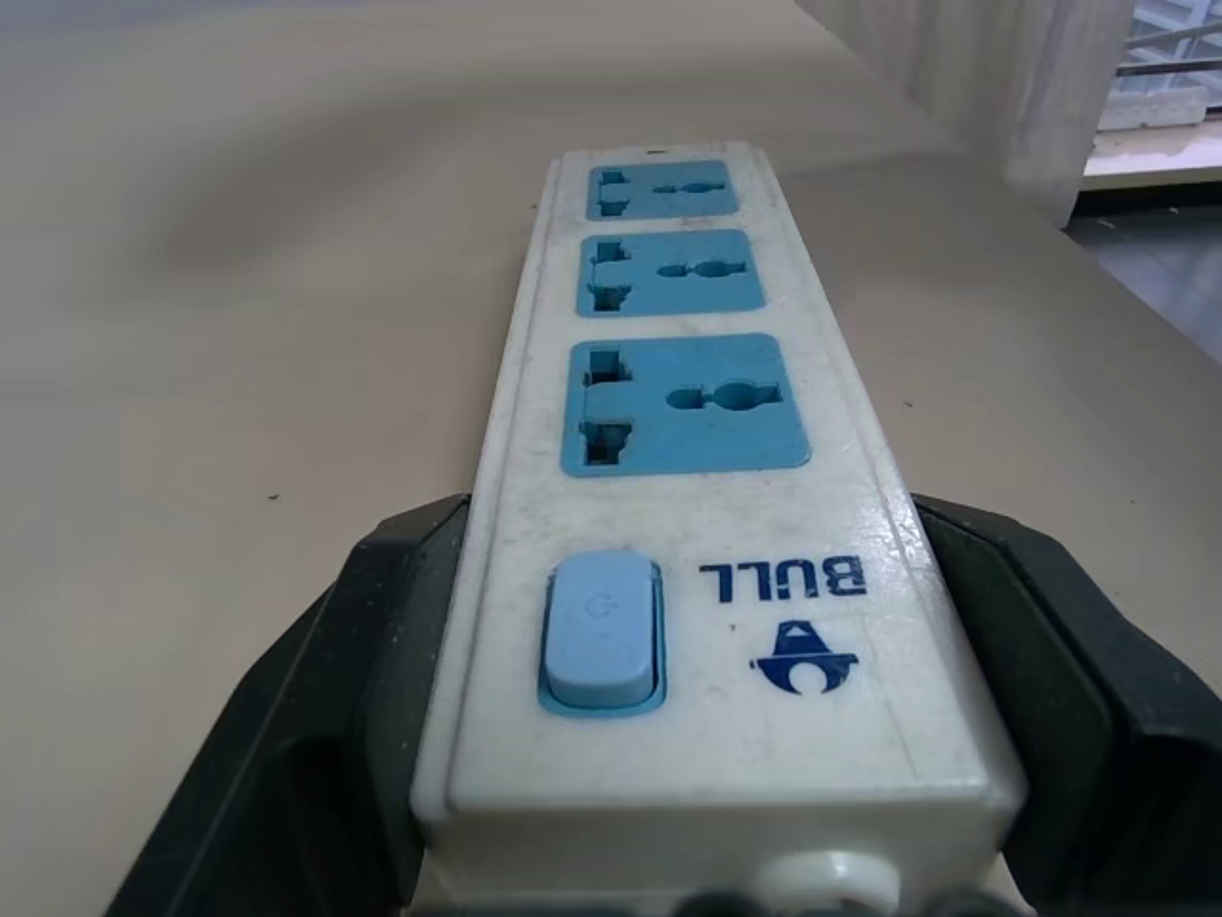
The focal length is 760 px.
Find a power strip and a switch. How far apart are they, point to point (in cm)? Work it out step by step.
Power strip: at (694, 526), depth ≈ 8.8 cm
Switch: at (600, 644), depth ≈ 7.2 cm
Gap across the image ≈ 1.5 cm
Depth gap = 8.8 − 7.2 = 1.6 cm
Distance = √(gap across the image² + depth gap²) = √(1.5² + 1.6²) = 2.2 cm
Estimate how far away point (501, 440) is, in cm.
10.2
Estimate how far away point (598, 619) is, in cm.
7.4
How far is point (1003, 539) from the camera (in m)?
0.08
